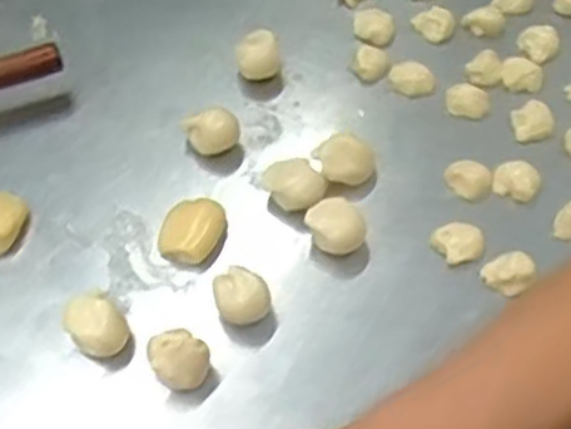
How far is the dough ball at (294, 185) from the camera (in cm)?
53.3
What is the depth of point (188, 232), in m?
0.51
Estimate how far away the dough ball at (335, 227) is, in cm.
51.3
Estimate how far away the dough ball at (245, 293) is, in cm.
48.6
